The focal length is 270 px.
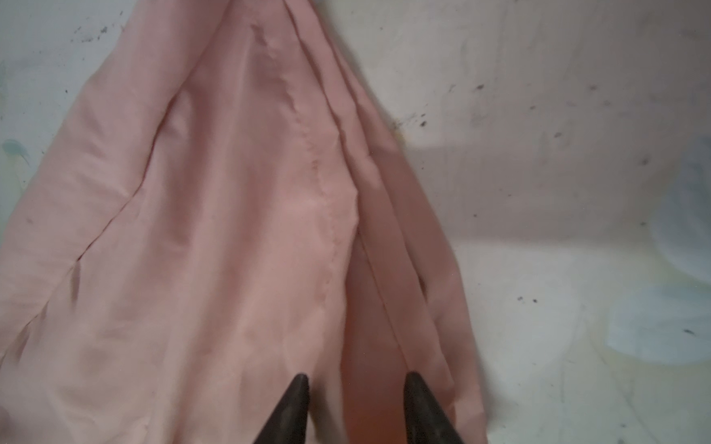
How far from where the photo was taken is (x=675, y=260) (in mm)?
107

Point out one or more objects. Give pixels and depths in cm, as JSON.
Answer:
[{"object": "pleated fabric", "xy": [228, 228], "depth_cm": 13.3}]

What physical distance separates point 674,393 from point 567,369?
0.038 m

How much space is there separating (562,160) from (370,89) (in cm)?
9.2

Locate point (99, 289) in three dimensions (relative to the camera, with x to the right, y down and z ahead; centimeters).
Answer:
(-15.6, 3.8, 16.4)

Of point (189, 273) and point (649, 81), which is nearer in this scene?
point (649, 81)

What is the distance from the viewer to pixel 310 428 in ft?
0.367

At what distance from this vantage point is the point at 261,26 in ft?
0.444

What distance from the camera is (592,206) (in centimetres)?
11.5

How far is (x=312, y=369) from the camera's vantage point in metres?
0.140

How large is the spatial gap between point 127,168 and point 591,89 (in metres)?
0.227

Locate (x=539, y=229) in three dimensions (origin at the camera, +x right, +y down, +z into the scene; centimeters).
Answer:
(8.4, 0.4, 12.3)

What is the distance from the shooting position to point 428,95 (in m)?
0.132

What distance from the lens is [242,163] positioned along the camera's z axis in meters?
0.131

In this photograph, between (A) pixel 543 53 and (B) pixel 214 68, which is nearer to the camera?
(A) pixel 543 53

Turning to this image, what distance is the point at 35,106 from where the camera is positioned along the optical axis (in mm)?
253

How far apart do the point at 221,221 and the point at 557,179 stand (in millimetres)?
155
